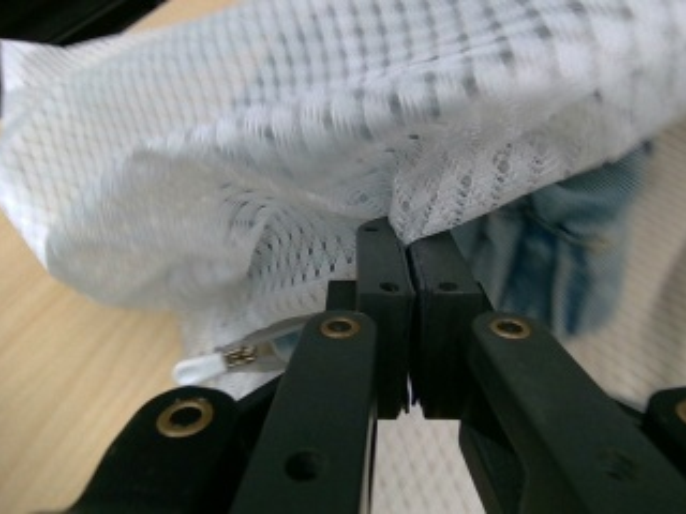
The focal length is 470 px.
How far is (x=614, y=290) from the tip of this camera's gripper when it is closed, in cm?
13.8

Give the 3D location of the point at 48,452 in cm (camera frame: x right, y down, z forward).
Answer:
(-12.5, 8.4, 20.4)

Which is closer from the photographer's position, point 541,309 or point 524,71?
point 524,71

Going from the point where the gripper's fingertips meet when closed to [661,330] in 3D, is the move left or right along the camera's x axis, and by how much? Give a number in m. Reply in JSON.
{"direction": "right", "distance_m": 0.119}

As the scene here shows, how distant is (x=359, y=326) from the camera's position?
0.07 m

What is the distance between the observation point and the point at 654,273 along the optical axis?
0.20 metres

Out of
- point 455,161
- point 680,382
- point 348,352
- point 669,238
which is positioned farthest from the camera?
point 669,238

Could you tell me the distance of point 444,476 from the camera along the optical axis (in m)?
0.17

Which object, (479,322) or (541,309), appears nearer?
(479,322)

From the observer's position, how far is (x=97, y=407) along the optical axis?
0.21 m

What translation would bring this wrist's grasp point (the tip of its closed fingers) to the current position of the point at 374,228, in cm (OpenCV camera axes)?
(-0.9, -1.4, -0.6)

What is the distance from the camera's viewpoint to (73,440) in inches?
8.08

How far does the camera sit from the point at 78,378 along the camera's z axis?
22.1cm

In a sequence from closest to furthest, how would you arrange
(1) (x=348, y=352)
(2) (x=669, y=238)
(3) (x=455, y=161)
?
(1) (x=348, y=352) → (3) (x=455, y=161) → (2) (x=669, y=238)

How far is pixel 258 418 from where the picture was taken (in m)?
0.07

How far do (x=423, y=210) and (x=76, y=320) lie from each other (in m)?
0.21

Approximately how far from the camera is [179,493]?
0.05 meters

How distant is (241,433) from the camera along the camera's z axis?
62 millimetres

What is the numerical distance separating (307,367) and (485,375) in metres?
0.03

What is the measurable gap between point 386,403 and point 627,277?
0.17 metres

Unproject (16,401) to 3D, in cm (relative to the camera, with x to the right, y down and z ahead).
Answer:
(-15.0, 6.6, 22.0)

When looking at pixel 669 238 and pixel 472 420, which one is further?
pixel 669 238

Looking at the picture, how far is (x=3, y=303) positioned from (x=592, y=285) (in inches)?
11.62

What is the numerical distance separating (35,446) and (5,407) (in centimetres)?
2.8

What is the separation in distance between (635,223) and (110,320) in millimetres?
262

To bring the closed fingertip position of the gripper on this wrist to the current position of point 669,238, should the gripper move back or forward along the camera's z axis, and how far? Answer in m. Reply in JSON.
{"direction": "forward", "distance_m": 0.098}

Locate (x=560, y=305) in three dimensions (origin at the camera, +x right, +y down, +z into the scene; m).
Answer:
(0.096, 0.021, 0.200)
